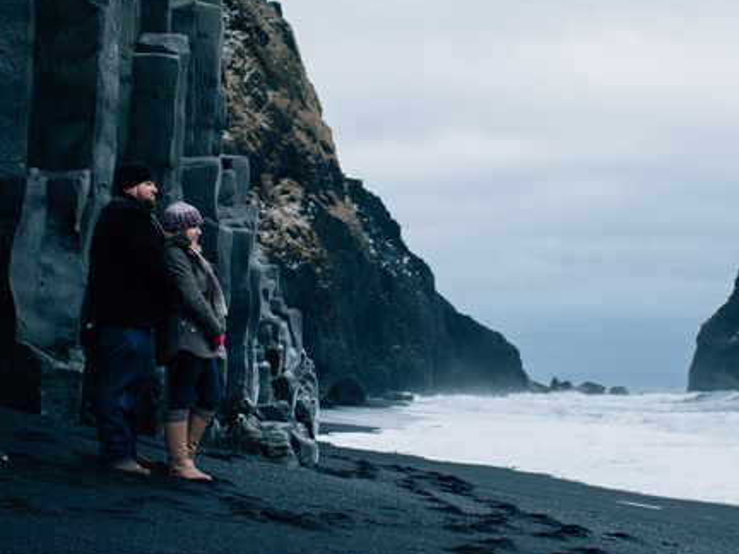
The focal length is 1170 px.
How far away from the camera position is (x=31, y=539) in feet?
16.1

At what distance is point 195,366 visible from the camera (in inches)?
299

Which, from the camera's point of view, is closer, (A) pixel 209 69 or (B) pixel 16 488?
(B) pixel 16 488

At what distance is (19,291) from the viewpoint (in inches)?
377

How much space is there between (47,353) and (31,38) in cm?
273

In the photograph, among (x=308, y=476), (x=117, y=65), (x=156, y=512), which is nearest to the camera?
(x=156, y=512)

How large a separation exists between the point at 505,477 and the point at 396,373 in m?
56.0

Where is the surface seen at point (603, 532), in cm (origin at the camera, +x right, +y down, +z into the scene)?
(156, 170, 782)

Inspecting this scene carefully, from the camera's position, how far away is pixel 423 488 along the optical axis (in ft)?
33.0

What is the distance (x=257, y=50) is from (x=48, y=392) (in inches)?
1572

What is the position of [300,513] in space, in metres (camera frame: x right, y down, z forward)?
(-0.38, 1.33, 6.70)

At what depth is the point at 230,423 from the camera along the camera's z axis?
36.4ft

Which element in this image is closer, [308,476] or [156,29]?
[308,476]

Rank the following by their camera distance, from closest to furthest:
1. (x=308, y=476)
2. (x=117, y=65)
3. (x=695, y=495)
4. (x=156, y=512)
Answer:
(x=156, y=512)
(x=308, y=476)
(x=117, y=65)
(x=695, y=495)

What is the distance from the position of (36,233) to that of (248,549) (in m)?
5.19

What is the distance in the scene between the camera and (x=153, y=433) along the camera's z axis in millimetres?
10304

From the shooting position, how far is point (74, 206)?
994 cm

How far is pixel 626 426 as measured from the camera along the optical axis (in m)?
28.6

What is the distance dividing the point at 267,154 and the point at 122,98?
36.9 meters

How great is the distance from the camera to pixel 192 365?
7.57m

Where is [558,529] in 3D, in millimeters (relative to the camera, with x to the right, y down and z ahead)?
(1223, 1626, 7578)

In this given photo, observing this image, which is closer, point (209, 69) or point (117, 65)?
point (117, 65)

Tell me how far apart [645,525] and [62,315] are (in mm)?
4939
